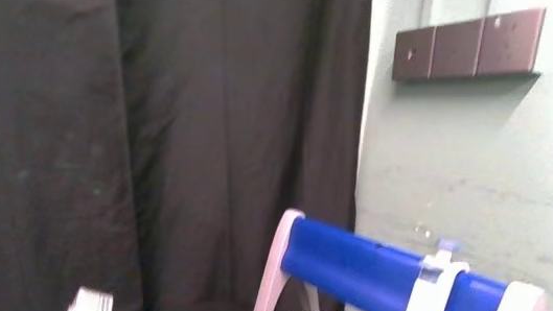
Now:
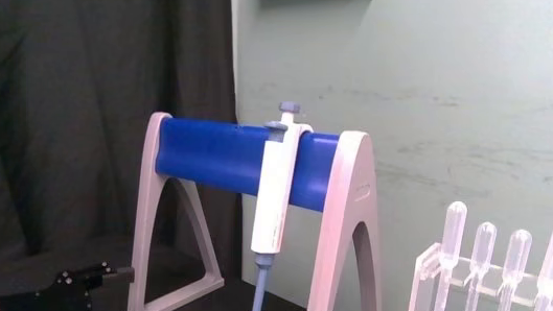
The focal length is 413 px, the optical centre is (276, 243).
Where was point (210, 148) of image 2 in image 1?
[344, 261]
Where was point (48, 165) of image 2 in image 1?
[174, 230]
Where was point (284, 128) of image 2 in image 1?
[440, 271]
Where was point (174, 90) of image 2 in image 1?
[297, 166]
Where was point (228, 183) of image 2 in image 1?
[361, 303]
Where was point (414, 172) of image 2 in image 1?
out of view
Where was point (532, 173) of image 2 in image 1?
out of view
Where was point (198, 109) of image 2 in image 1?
[318, 185]
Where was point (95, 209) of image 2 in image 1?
[208, 274]
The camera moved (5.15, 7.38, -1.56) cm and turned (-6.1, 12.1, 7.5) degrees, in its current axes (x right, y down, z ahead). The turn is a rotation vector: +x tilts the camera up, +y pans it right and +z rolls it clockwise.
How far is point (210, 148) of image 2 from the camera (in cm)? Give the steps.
In image 1: (344, 261)
Lens distortion: small
Corrected for the turn = (344, 261) rotated by (6.1, -12.1, -7.5) degrees = (255, 214)
Disparity in y = 214 − 148 = 66 px
Pixels from centre = 214 − 243 = -29 px
Depth = (focal length × move down − pixels from centre × move ahead) ÷ disparity = (413 × 7.38 − (-29) × (-1.56)) ÷ 66 = (3047.94 − 45.24) ÷ 66 = 3002.7 ÷ 66 = 45.5 cm
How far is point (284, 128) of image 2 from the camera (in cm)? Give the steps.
In image 1: (440, 271)
Lens distortion: small
Corrected for the turn = (440, 271) rotated by (6.1, -12.1, -7.5) degrees = (345, 212)
Disparity in y = 212 − 128 = 84 px
Pixels from centre = 212 − 243 = -31 px
Depth = (focal length × move down − pixels from centre × move ahead) ÷ disparity = (413 × 7.38 − (-31) × (-1.56)) ÷ 84 = (3047.94 − 48.36) ÷ 84 = 2999.58 ÷ 84 = 35.7 cm
